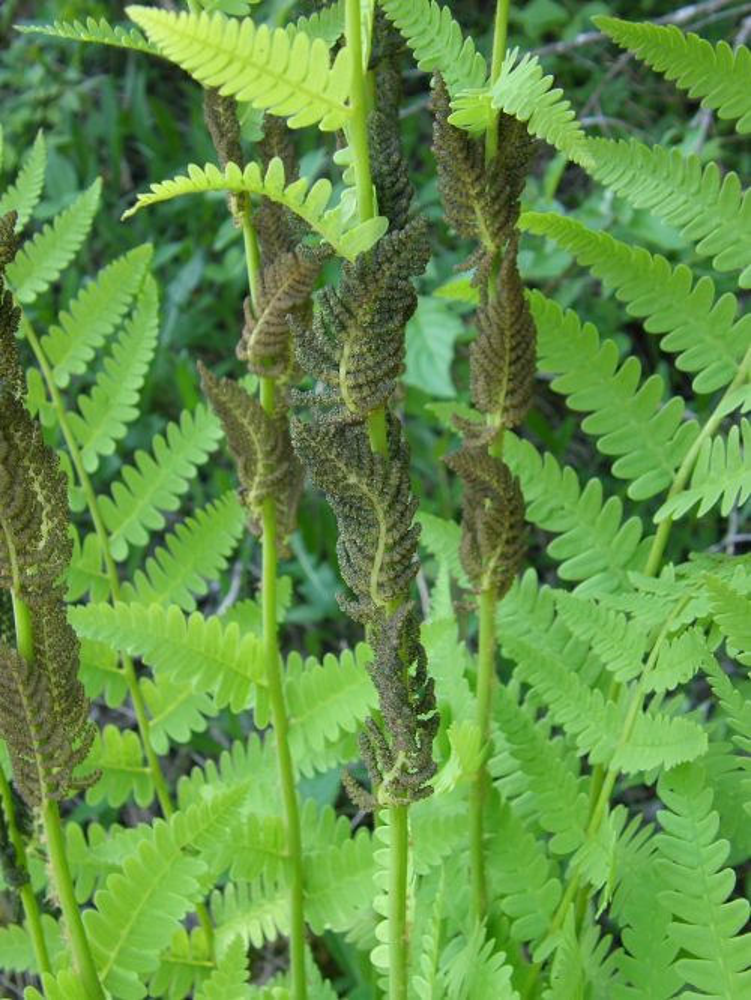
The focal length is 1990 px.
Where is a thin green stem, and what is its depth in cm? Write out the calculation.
Pixel: (116, 596)
Opposite edges: (26, 322), (211, 948)
Apparent size = sqrt((211 - 26)^2 + (948 - 322)^2) = 653 px
Actual size: about 24.1 cm
Depth = focal length * actual size / apparent size = 1990 * 24.1 / 653 = 73.4 cm
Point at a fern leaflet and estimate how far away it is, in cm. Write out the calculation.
Pixel: (283, 195)
Opposite edges: (156, 183), (385, 228)
Apparent size = sqrt((385 - 156)^2 + (228 - 183)^2) = 233 px
Actual size: about 5.7 cm
Depth = focal length * actual size / apparent size = 1990 * 5.7 / 233 = 48.7 cm
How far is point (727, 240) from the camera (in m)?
0.656
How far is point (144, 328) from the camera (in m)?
0.766
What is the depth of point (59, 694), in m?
0.547
